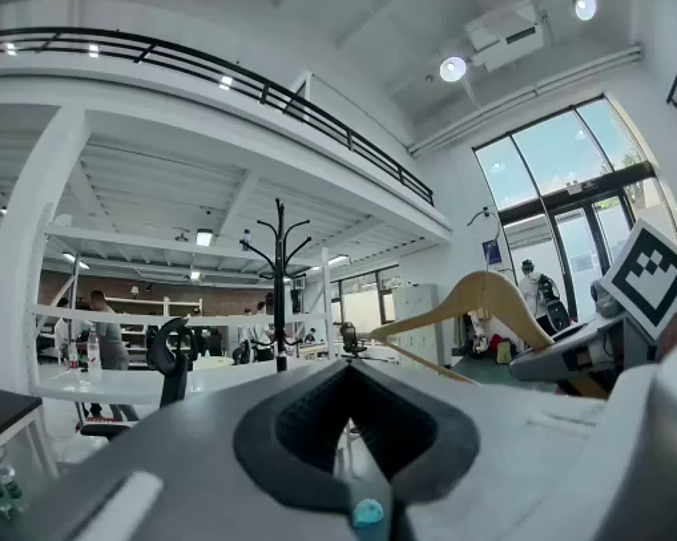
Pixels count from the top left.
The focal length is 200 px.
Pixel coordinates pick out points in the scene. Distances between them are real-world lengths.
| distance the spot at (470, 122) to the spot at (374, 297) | 15.5 ft |
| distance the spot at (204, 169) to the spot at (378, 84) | 12.2 ft |
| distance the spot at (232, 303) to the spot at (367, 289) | 12.0 ft |
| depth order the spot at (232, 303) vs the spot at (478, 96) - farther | the spot at (232, 303) |
